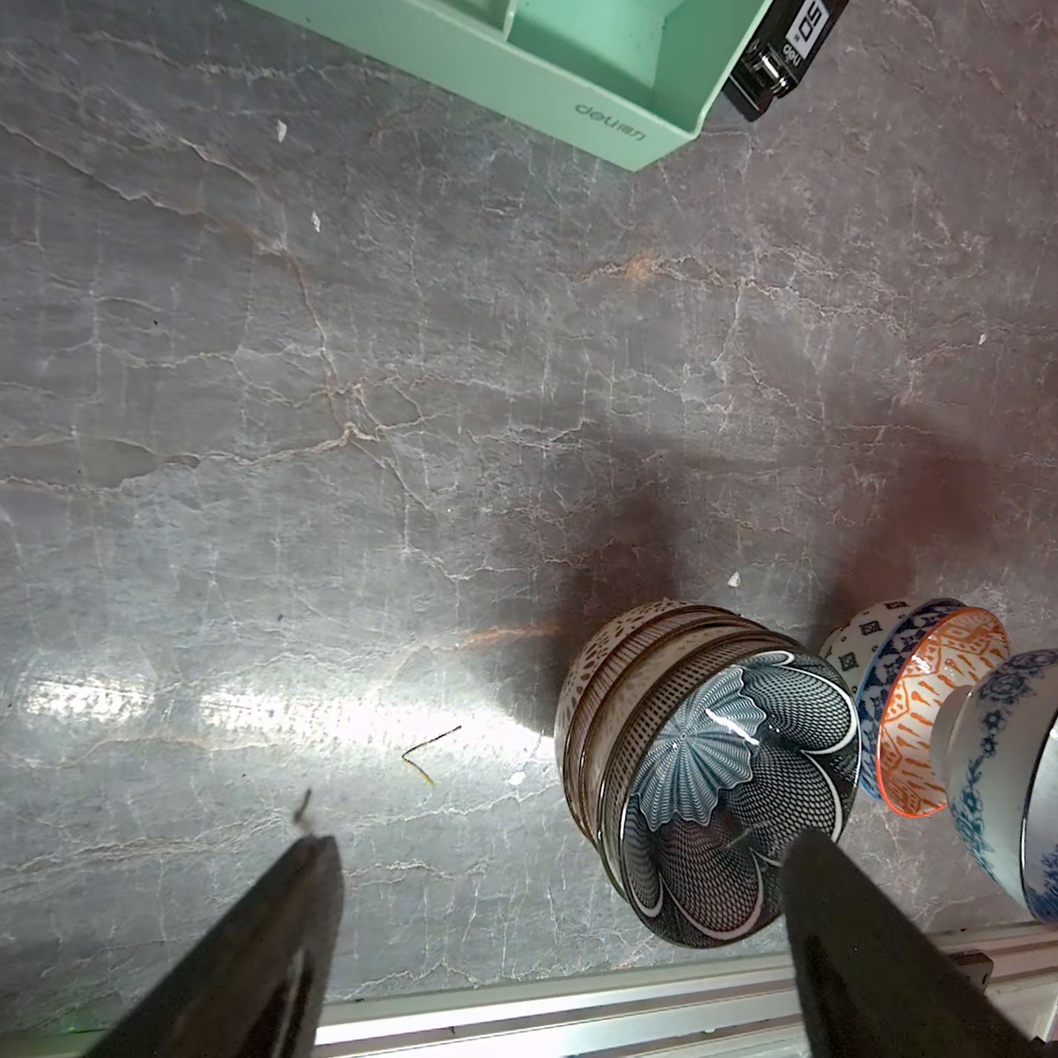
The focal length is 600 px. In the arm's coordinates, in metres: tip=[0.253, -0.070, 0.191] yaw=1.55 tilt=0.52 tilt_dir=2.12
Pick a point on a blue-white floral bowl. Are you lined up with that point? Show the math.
Blue-white floral bowl: at (1056, 707)
Where the gripper would land: (376, 572)
Offset right in the picture: about 0.240 m
Offset up in the picture: about -0.047 m
Picture right, in the arm's axes = (cos(yaw), sin(yaw)) = (cos(1.55), sin(1.55)) = (0.021, 1.000)
Picture up, in the arm's axes = (-sin(yaw), cos(yaw)) = (-1.000, 0.021)
Move = offset right * picture right + offset up * picture up = 0.240 * (0.021, 1.000) + (-0.047) * (-1.000, 0.021) = (0.052, 0.239) m
Goal = tip + move = (0.253, -0.070) + (0.052, 0.239) = (0.305, 0.169) m
Length of the move = sqrt(0.052^2 + 0.239^2) = 0.245 m
Lined up (within 0.02 m)? 0.245 >= 0.02, so no
